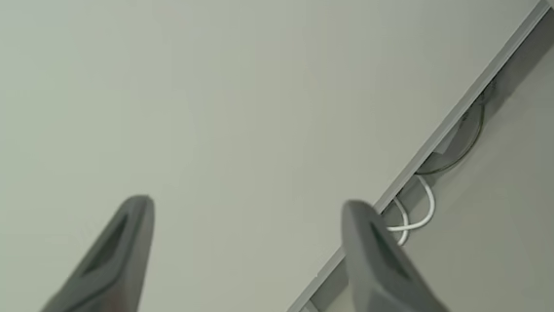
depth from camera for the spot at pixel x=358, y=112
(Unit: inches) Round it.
The depth is 28 in.

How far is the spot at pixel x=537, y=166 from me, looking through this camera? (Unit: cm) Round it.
Around 66 cm.

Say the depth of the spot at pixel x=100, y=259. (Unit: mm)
Around 86 mm.

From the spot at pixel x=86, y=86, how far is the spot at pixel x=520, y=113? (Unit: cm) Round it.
Just about 63 cm.

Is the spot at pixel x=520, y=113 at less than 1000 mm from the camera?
yes

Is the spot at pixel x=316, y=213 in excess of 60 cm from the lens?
yes

